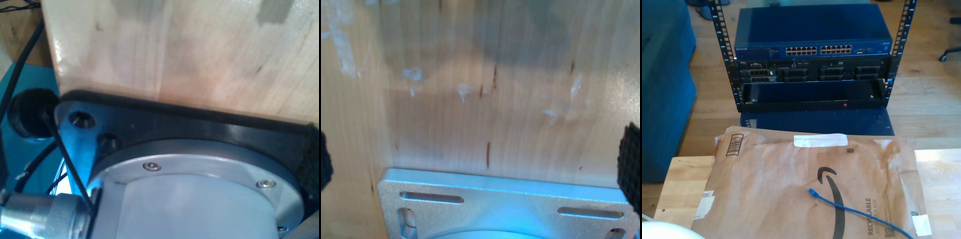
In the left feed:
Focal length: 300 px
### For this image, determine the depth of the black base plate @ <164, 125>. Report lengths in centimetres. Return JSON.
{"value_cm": 13.2}

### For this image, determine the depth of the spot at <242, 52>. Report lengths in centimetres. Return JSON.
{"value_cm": 10.5}

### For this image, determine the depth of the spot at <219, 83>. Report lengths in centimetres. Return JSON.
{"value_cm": 11.7}

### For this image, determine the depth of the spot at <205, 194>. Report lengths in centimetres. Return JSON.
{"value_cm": 13.7}

